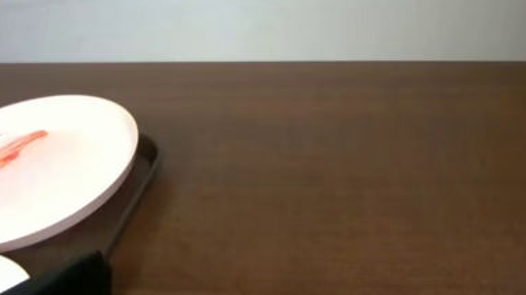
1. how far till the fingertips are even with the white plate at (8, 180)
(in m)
approx. 0.243 m
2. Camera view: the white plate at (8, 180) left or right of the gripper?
left
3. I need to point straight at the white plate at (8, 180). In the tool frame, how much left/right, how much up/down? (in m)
left 0.266 m / down 0.138 m
